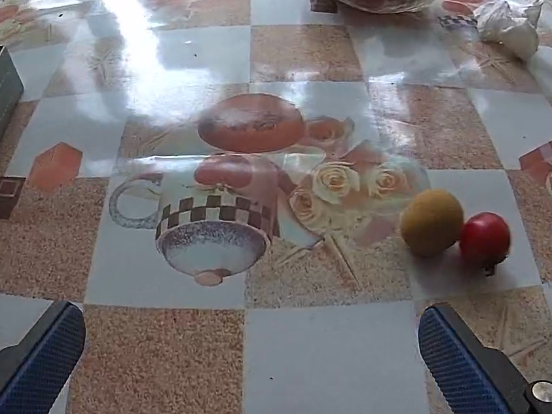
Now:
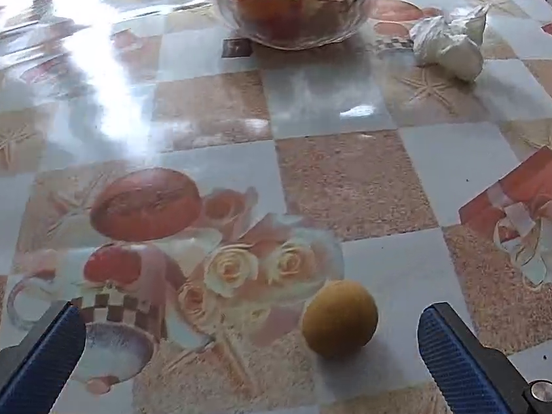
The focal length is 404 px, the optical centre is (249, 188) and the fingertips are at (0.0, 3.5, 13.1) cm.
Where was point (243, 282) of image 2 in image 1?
[347, 192]
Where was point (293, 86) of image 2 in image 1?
[377, 42]
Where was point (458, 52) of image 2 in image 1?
[519, 32]
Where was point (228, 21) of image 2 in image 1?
out of view
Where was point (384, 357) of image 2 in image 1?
[465, 266]
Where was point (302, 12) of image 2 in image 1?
out of view
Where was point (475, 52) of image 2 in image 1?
[533, 34]
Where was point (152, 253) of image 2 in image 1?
[263, 163]
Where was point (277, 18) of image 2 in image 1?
out of view
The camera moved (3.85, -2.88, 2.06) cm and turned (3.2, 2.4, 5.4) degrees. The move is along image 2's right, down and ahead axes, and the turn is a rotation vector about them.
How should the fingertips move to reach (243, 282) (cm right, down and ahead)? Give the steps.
Same point in image 1: (347, 192)
Lens distortion: small
With the camera's turn undone = (347, 192) rotated by (-3.2, -2.4, -5.4) degrees = (330, 206)
Disparity in x = 330 - 243 = 87 px
Pixels from centre = 330 - 249 = 81 px
Depth = (focal length * move right - pixels from centre * move ahead) / disparity = (404 * 3.85 - 81 * 2.06) / 87 = (1555.4 - 166.86) / 87 = 1388.54 / 87 = 16.0 cm
Right of the camera = (x - centre x) * depth / focal length = (243 - 249) * 16.0 / 404 = -0.2 cm
Down from the camera = (y - centre y) * depth / focal length = (282 - 188) * 16.0 / 404 = 3.7 cm
Offset = (right, down, depth) - fingertips = (-0.2, 3.7, 16.0) - (0.0, 3.5, 13.1) = (-0.2, 0.2, 2.9) cm
Would the fingertips close on that exact spot? no
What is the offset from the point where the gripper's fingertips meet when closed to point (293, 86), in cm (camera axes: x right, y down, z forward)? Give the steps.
Same point in image 1: (377, 42)
Lens distortion: too large to triangulate
Estimated depth ~ 23.1 cm
Right of the camera ~ 2.6 cm
Down from the camera ~ -6.0 cm
Offset = (right, down, depth) - fingertips = (2.6, -6.0, 23.1) - (0.0, 3.5, 13.1) = (2.6, -9.5, 10.0) cm
Would the fingertips close on that exact spot? no
